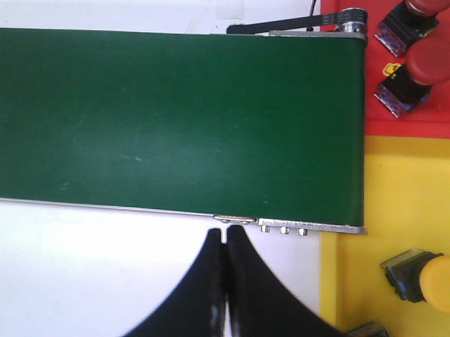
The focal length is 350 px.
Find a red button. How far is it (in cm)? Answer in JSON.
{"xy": [429, 55], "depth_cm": 26.3}
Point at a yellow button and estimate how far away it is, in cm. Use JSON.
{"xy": [434, 274], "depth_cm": 23.4}
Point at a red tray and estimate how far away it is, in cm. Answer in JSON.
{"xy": [429, 121], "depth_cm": 32.5}
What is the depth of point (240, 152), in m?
0.269
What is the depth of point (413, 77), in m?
0.269
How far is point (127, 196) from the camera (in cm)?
26.8
